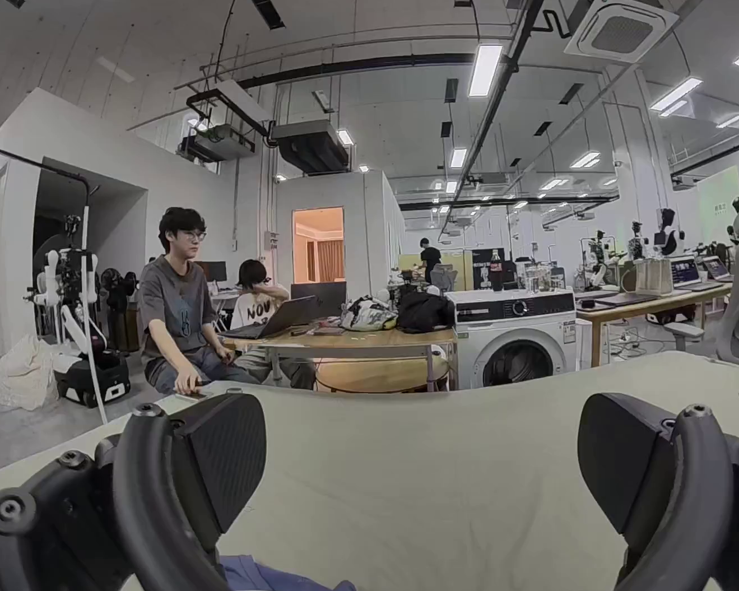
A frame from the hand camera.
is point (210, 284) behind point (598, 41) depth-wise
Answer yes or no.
yes

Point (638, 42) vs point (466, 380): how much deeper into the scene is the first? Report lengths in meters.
0.33 m

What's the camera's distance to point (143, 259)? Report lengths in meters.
4.08 m

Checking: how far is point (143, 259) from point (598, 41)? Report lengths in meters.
6.48 m

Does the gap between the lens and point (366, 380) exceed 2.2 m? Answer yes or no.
no

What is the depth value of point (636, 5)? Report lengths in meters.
1.28 m

